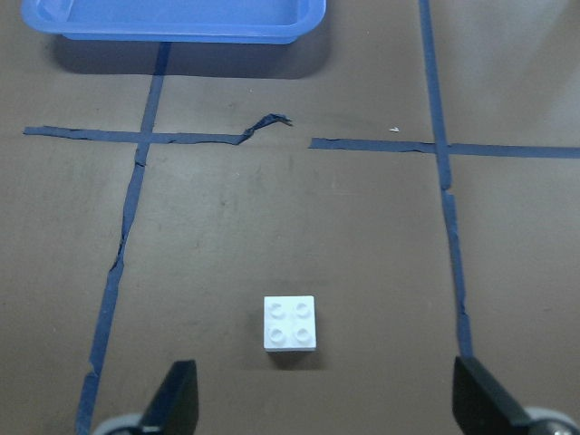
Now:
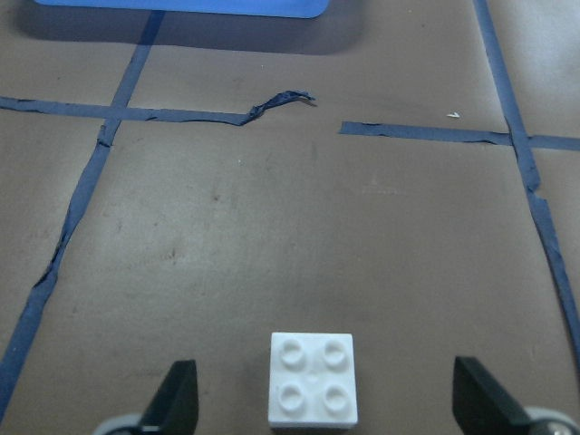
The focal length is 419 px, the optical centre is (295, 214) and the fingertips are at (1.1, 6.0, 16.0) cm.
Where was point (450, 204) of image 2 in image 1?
[386, 201]
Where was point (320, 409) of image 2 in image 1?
[293, 340]
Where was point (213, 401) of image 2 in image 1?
[231, 337]
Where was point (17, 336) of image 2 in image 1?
[105, 303]
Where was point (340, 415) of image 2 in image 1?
[305, 343]
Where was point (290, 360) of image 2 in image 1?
[275, 314]
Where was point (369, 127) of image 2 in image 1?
[331, 142]
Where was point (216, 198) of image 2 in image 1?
[223, 203]
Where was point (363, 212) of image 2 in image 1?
[325, 209]
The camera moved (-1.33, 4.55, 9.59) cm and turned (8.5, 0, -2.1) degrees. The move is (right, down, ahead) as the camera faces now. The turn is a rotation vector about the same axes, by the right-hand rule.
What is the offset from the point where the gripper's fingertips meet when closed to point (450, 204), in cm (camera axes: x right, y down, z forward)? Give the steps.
Same point in image 1: (386, 201)
Lens distortion: small
Corrected for the turn = (386, 201) rotated by (-8.5, 0, 2.1) degrees = (386, 267)
Shift in x = 386 - 450 = -64 px
Pixels from centre = 386 - 295 = 91 px
Depth = (focal length * move right - pixels from centre * move ahead) / shift = (419 * (-1.33) - 91 * 9.59) / (-64) = (-557.27 - 872.69) / (-64) = -1429.96 / (-64) = 22.3 cm
Right of the camera = (x - centre x) * depth / focal length = (450 - 295) * 22.3 / 419 = 8.2 cm
Down from the camera = (y - centre y) * depth / focal length = (204 - 214) * 22.3 / 419 = -0.5 cm
Offset = (right, down, depth) - fingertips = (8.2, -0.5, 22.3) - (1.1, 6.0, 16.0) = (7.1, -6.5, 6.3) cm
If I closed now, would that point be between the fingertips? no
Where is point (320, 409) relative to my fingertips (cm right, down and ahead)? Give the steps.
Same point in image 1: (293, 340)
Lens distortion: small
Corrected for the turn = (293, 340) rotated by (-8.5, 0, 2.1) degrees = (287, 411)
Shift in x = 287 - 320 = -33 px
Pixels from centre = 287 - 295 = -8 px
Depth = (focal length * move right - pixels from centre * move ahead) / shift = (419 * (-1.33) - (-8) * 9.59) / (-33) = (-557.27 - (-76.72)) / (-33) = -480.55 / (-33) = 14.6 cm
Right of the camera = (x - centre x) * depth / focal length = (320 - 295) * 14.6 / 419 = 0.9 cm
Down from the camera = (y - centre y) * depth / focal length = (409 - 214) * 14.6 / 419 = 6.8 cm
Offset = (right, down, depth) - fingertips = (0.9, 6.8, 14.6) - (1.1, 6.0, 16.0) = (-0.2, 0.8, -1.4) cm
If I closed now, would that point be between the fingertips? yes
